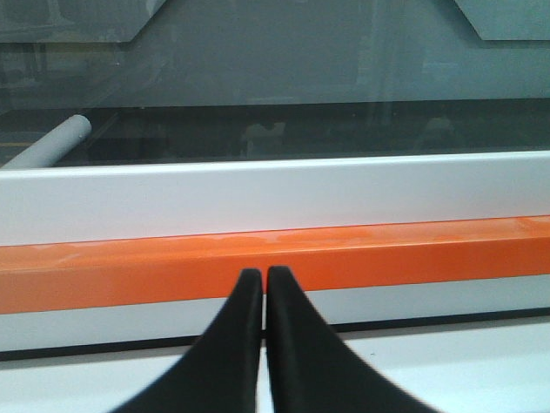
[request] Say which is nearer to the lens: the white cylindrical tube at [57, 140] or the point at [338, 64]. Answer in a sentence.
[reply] Of the white cylindrical tube at [57, 140] and the point at [338, 64], the lower depth value goes to the white cylindrical tube at [57, 140].
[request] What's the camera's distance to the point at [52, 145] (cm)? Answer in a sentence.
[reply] Seen from the camera, the point at [52, 145] lies at a depth of 53.0 centimetres.
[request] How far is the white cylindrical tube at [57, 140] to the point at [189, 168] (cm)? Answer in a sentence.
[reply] The vector from the white cylindrical tube at [57, 140] to the point at [189, 168] has a length of 41.8 centimetres.
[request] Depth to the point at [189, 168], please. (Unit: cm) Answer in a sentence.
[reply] Measured from the camera, the point at [189, 168] is 20.5 centimetres away.
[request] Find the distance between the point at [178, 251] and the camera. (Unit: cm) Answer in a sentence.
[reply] The depth of the point at [178, 251] is 20.6 centimetres.
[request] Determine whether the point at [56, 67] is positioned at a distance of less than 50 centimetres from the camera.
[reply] no
